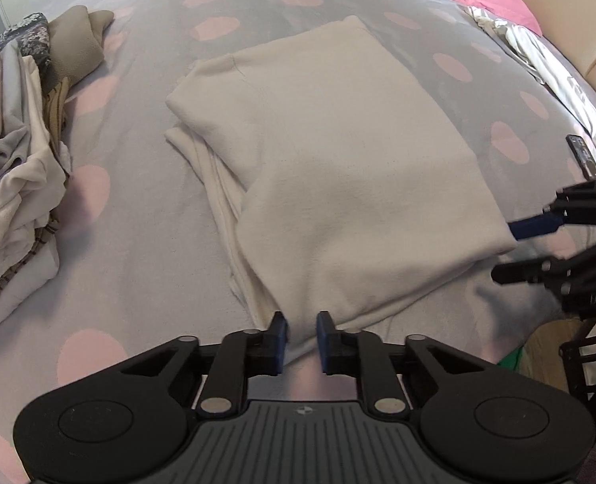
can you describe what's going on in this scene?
a cream piece of fabric lies partly folded on a grey surface with pink spots, with a black gripper in front of it and another gripper reaching in from the right. a pile of folded clothes sits on the left. there's also something bright pink and some shiny pale fabric in the top right corner.
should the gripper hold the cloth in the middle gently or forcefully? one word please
gently
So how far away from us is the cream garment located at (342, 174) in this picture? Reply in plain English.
19.0 centimeters, roughly.
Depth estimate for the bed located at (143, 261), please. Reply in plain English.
I'd estimate 20.0 centimeters.
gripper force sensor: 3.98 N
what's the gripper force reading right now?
3.98 N
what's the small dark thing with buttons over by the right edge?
looks like a remote control
